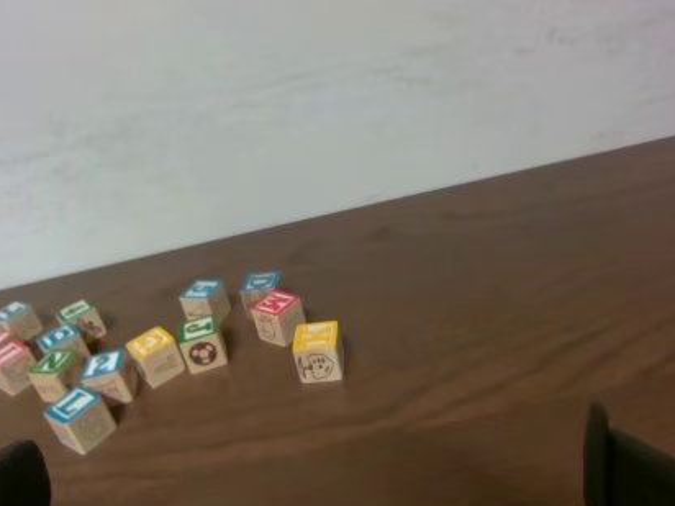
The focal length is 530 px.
### For this image, determine the depth of the yellow block at column 317, row 336. (in millimetres) Answer in JSON.
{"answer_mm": 367}

### Tell me if the cube at column 153, row 349 is wider than 20 mm. Answer in JSON.
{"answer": true}

### What's the distance from my viewpoint to the cube at column 153, row 349, in millimetres? Answer in JSON.
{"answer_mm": 396}

### How long would a straight line from the yellow block at column 317, row 336 to the cube at column 153, row 349 be, in millimetres? Answer in JSON.
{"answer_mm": 125}

